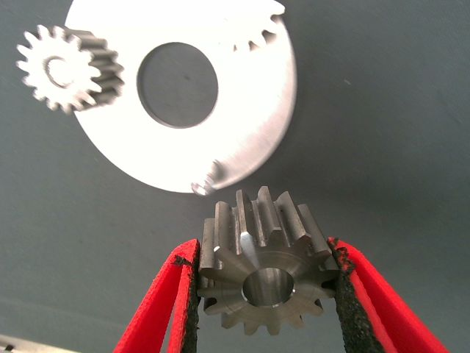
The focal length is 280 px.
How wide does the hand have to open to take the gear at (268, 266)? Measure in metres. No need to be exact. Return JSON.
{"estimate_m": 0.04}
